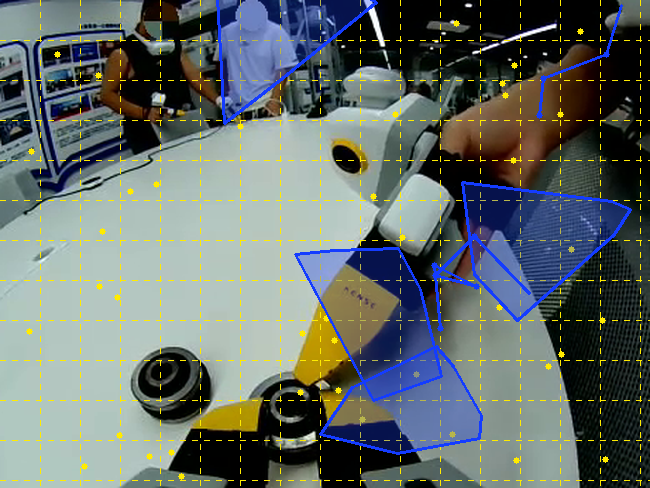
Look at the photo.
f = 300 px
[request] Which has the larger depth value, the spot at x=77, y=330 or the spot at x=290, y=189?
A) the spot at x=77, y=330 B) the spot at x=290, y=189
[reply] B
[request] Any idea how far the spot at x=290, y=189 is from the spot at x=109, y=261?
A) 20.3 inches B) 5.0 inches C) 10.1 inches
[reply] C
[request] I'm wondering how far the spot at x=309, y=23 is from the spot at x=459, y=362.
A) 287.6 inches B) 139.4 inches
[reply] B
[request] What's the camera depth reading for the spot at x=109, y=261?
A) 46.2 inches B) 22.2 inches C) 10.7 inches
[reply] C
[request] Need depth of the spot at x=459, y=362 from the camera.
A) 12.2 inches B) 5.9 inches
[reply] B
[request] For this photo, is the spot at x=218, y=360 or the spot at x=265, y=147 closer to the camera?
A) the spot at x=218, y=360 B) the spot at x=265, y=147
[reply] A
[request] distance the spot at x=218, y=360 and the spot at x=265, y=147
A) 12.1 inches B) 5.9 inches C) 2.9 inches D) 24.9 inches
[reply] D
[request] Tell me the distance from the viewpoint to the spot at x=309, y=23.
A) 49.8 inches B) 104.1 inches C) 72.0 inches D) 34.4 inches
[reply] B
